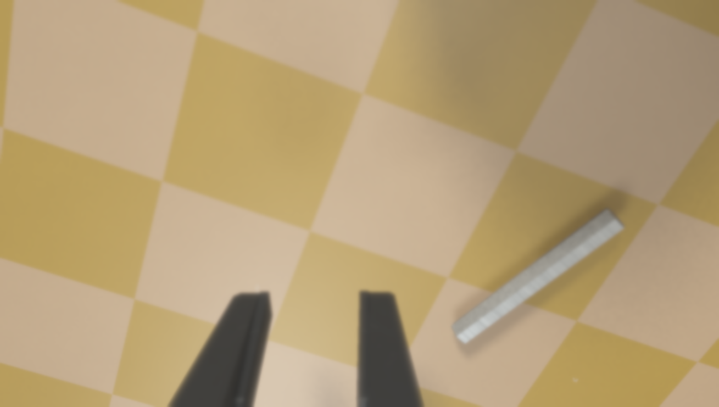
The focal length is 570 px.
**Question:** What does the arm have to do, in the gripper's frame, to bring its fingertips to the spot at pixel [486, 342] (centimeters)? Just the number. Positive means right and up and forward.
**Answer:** [+3.5, -2.7, +1.9]

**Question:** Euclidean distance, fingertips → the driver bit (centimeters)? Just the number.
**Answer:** 4.5

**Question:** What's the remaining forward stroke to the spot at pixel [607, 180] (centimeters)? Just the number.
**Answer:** 2.1

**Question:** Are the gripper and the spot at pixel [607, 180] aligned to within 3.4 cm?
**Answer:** Nope

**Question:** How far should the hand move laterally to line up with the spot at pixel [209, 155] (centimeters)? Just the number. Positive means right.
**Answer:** -2.1

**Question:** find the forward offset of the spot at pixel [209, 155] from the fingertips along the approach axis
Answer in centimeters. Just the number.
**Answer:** 2.3

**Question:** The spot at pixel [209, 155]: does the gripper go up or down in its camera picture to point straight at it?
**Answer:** up

